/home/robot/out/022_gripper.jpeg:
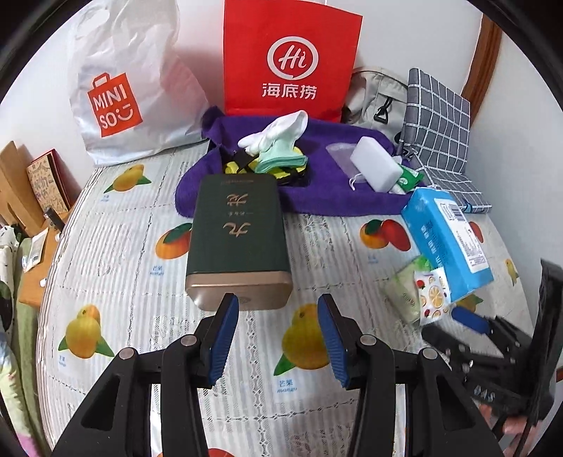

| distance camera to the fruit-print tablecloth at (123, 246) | 21.6 cm |
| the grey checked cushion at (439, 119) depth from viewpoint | 30.3 cm |
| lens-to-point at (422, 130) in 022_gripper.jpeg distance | 31.3 cm |
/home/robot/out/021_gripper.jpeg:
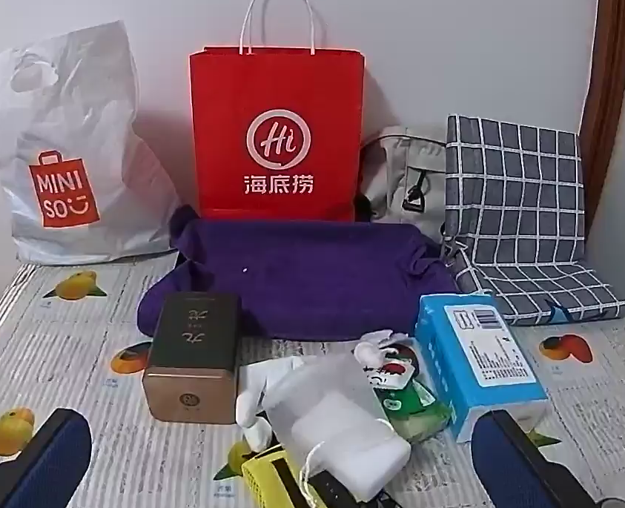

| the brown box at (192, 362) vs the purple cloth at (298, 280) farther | the purple cloth |
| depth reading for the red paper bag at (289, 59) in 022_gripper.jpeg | 25.8 cm |
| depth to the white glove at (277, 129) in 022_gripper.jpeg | 25.3 cm |
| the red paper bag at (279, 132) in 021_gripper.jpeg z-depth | 59.4 cm |
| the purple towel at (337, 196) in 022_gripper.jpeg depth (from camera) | 24.6 cm |
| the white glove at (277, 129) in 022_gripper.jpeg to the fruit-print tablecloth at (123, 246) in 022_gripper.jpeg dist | 24.5 cm |
